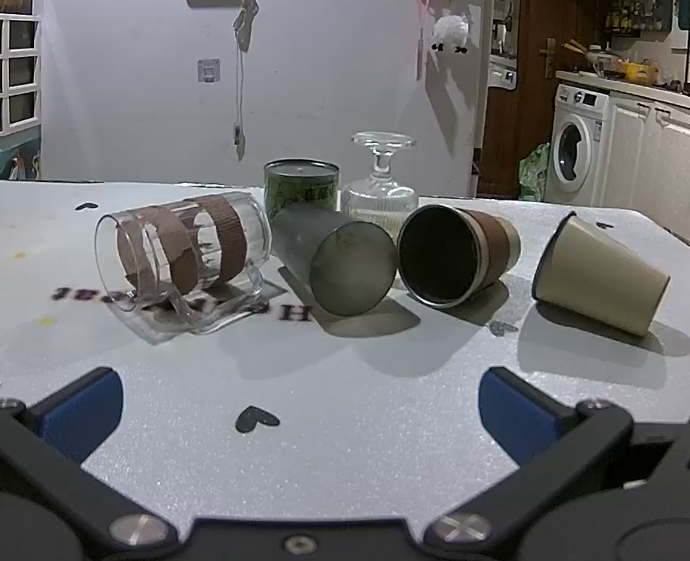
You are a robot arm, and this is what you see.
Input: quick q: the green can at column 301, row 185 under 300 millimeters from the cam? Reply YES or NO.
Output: NO.
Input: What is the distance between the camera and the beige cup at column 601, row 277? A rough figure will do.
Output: About 394 millimeters.
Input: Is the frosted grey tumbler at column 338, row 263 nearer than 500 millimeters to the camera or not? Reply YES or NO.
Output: YES.
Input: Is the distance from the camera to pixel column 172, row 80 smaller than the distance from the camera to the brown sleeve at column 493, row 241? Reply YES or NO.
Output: NO.
